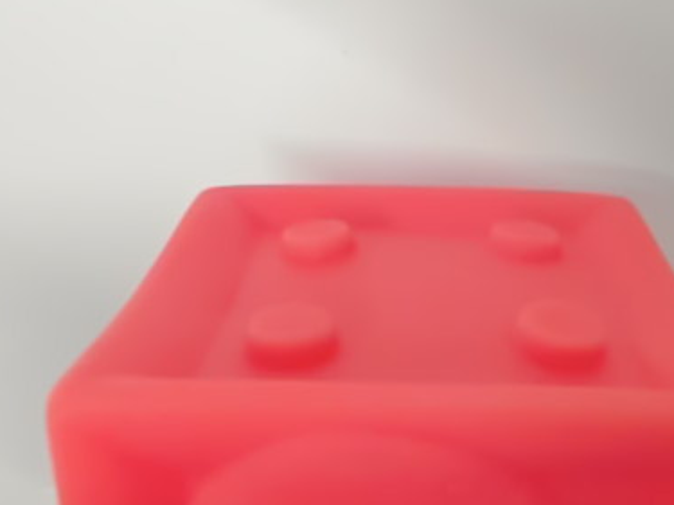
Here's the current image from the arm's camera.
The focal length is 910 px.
**Question:** Any idea how far the spot at pixel (277, 363) is from the spot at pixel (65, 182)? I need it in inches. Format: JSON
**Answer:** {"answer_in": 3.2}

**Question:** Any idea how far the spot at pixel (268, 17) is from the spot at pixel (198, 119)? I need it in inches. Format: JSON
**Answer:** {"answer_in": 0.7}

**Question:** Any idea how far the spot at pixel (22, 489) is from the spot at pixel (505, 18)? I need it in inches. Format: JSON
**Answer:** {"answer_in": 4.4}

**Question:** Could you estimate how far the spot at pixel (505, 18) is from the camera? I need it in inches. Format: JSON
**Answer:** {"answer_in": 5.1}

**Question:** Looking at this photo, what's the depth of the spot at pixel (65, 182)? I need it in inches. Format: JSON
**Answer:** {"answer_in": 5.7}

